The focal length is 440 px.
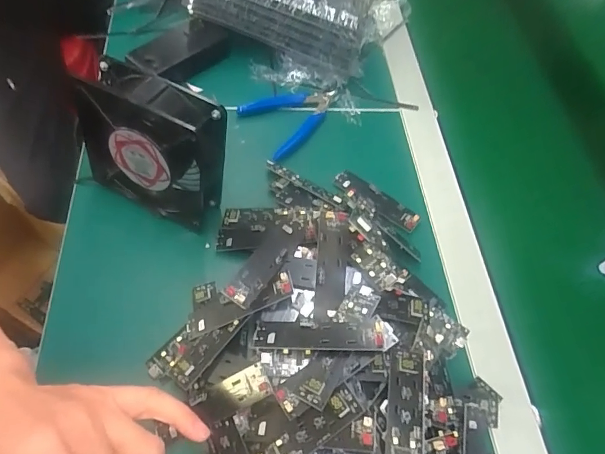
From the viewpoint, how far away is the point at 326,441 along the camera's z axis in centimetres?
28.1

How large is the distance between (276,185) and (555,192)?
1.16 meters

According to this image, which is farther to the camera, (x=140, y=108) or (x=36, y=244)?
(x=36, y=244)

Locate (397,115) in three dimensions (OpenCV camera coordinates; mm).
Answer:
(108, -129, 514)

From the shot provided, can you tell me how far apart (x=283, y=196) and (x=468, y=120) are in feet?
4.39

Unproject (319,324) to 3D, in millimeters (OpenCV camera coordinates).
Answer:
(12, 71, 320)

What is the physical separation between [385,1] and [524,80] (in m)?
0.93

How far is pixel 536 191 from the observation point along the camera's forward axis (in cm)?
134.6

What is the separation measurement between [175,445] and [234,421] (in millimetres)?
45

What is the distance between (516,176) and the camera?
1412 millimetres

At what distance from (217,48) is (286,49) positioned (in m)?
0.08

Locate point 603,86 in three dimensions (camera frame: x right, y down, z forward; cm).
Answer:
(75.0, -35.2, 115.4)

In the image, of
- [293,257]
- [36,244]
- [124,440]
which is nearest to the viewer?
[124,440]

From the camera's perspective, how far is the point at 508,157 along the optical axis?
57.01 inches

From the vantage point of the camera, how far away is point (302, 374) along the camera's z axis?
0.30 m

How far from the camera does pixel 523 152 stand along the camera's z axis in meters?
1.39

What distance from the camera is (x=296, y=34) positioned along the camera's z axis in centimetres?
49.1

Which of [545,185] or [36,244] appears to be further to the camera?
[545,185]

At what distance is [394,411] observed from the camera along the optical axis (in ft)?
0.96

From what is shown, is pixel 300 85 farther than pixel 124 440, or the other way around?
pixel 300 85

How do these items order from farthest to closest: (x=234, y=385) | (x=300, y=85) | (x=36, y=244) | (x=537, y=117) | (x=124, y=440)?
(x=537, y=117), (x=36, y=244), (x=300, y=85), (x=234, y=385), (x=124, y=440)

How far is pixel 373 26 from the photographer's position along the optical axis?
1.934 feet

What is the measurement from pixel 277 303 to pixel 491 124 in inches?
54.52
